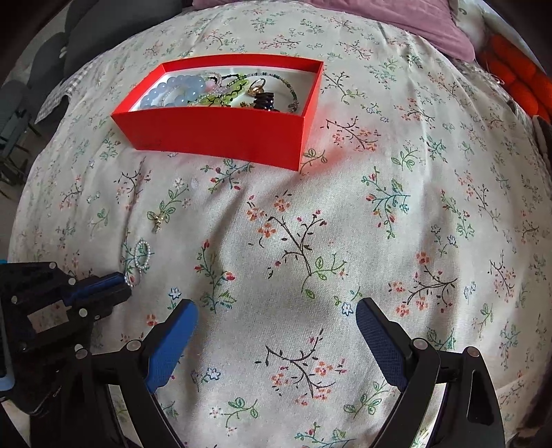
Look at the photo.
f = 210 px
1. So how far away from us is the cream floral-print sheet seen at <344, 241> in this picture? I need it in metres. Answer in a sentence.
The distance from the camera to the cream floral-print sheet seen at <344, 241> comes out to 0.14 m.
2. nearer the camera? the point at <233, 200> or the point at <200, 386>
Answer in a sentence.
In the comparison between the point at <233, 200> and the point at <200, 386>, the closer to the camera is the point at <200, 386>.
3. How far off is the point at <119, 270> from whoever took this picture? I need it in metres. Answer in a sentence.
From where the picture was taken, the point at <119, 270> is about 0.14 m away.
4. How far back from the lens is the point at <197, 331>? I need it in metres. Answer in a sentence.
The point at <197, 331> appears at a camera distance of 0.13 m.
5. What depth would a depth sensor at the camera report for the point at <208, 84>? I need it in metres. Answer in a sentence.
In camera coordinates, the point at <208, 84> has a depth of 0.14 m.
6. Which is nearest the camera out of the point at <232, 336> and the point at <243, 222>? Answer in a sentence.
In the depth comparison of the point at <232, 336> and the point at <243, 222>, the closer one is the point at <232, 336>.
